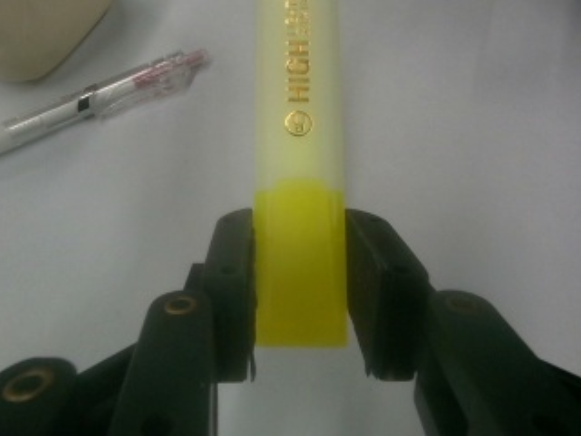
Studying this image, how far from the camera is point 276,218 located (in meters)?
0.086

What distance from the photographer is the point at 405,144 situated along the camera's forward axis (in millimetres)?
196

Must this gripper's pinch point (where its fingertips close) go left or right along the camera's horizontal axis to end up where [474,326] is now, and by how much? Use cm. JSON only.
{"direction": "right", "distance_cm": 2.8}

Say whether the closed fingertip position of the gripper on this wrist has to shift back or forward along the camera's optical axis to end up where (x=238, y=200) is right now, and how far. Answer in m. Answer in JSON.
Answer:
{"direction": "forward", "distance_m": 0.061}

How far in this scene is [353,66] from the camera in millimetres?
207

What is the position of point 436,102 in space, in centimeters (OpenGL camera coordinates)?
(7.4, 5.9, -20.6)

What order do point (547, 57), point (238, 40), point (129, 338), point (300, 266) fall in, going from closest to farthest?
point (300, 266) → point (129, 338) → point (238, 40) → point (547, 57)

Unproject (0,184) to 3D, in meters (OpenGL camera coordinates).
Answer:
(-0.127, 0.015, -0.162)

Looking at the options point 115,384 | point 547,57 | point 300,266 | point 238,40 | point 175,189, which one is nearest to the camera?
point 115,384

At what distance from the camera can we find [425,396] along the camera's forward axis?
2.74 inches

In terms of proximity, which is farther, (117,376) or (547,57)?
(547,57)

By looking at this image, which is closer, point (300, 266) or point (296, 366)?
point (300, 266)

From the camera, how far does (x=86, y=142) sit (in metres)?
0.174

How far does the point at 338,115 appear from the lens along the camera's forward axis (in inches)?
3.74

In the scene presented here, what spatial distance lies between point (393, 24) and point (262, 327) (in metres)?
0.198

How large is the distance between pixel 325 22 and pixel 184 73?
4.54 inches

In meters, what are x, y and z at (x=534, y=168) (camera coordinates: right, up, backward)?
(0.119, 0.024, -0.201)

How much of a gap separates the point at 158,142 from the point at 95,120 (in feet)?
0.106

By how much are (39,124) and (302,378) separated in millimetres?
159

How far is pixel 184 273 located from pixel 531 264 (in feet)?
0.504

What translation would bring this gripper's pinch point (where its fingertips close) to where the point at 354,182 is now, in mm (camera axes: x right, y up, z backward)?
(28, 24, -71)

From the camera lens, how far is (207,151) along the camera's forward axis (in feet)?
0.593

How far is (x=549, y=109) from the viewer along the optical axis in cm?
21.4

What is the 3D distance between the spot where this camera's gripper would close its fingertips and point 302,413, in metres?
0.077

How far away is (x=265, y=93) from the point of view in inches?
3.67

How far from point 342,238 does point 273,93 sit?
38 millimetres
